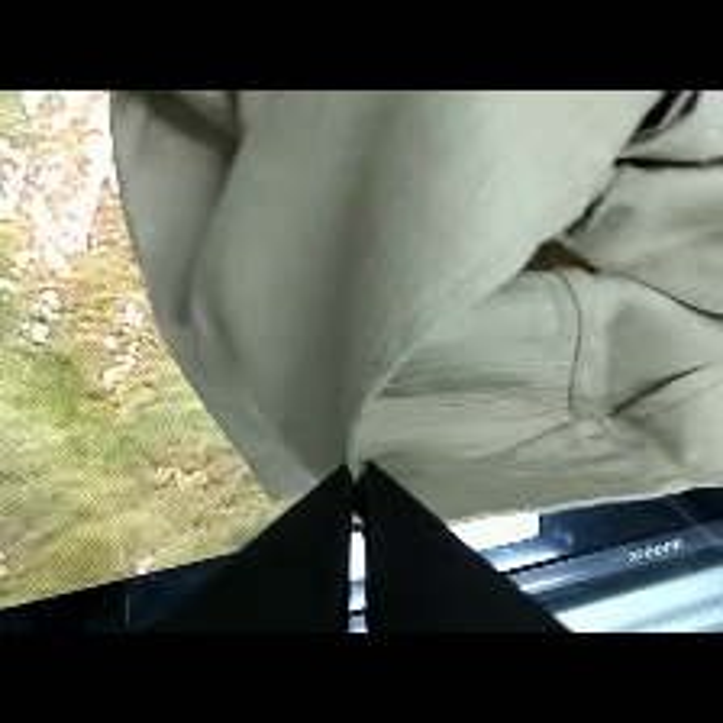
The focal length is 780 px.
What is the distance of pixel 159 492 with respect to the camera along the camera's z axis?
274 millimetres

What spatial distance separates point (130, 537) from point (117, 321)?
0.266ft

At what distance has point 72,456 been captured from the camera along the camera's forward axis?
26.0 centimetres

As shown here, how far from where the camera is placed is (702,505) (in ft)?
1.192

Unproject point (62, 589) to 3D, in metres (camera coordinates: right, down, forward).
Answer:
(-0.098, 0.078, 0.278)

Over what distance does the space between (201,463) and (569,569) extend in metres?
0.184

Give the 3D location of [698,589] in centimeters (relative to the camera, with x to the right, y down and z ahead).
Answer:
(17.4, 10.4, 37.3)

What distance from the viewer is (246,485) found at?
278 mm

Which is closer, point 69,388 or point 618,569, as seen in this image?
point 69,388

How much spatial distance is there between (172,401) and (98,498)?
44 mm

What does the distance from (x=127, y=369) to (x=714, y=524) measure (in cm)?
28.3

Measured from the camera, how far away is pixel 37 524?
0.266 meters

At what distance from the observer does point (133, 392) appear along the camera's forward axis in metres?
0.257

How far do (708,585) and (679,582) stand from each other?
0.63 inches

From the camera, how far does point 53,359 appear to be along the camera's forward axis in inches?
9.77

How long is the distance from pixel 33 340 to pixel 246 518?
97 millimetres

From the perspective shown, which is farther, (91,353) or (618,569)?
(618,569)

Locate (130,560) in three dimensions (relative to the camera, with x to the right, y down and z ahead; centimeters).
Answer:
(-7.4, 6.8, 28.1)

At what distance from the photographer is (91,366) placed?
25.3cm

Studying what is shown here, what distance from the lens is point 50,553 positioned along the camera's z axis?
10.71 inches
